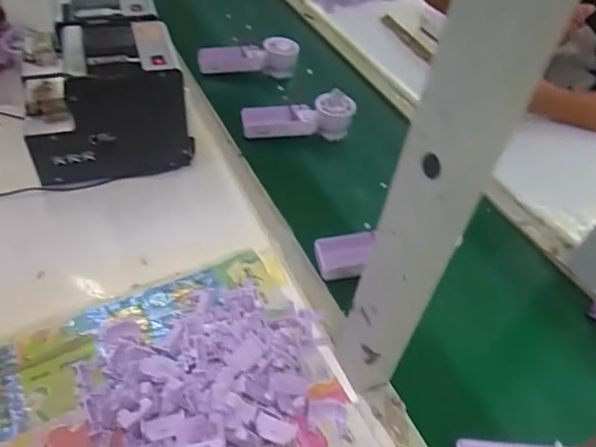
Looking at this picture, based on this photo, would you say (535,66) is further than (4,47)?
No

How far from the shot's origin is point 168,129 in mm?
636

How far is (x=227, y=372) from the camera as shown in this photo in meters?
0.419

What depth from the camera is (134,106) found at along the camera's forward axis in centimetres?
59.8

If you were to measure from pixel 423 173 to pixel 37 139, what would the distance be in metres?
0.486

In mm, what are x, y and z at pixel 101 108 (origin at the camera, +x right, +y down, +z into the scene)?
(-231, -136, 583)

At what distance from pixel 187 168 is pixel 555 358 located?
1.813ft

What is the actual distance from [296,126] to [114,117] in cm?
27.4

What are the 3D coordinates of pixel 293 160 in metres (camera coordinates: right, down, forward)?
(-0.008, -0.102, 0.811)

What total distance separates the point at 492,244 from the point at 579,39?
558mm

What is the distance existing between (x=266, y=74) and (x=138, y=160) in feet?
1.275

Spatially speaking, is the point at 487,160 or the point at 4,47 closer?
the point at 487,160

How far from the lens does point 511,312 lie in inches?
26.74

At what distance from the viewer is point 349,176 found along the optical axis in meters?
0.816

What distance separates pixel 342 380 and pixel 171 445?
0.164 metres

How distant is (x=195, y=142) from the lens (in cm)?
67.0

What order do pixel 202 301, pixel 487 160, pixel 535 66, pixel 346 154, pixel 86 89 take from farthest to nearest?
1. pixel 346 154
2. pixel 86 89
3. pixel 202 301
4. pixel 487 160
5. pixel 535 66

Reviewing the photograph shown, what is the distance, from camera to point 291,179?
32.86 inches

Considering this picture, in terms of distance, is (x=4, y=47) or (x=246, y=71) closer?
(x=4, y=47)

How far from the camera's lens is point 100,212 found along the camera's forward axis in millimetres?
630

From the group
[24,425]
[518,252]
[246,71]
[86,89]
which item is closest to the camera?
[24,425]

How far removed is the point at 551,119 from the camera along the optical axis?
2.695ft

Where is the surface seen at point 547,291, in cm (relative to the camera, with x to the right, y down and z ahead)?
(32.9, 9.0, 65.4)
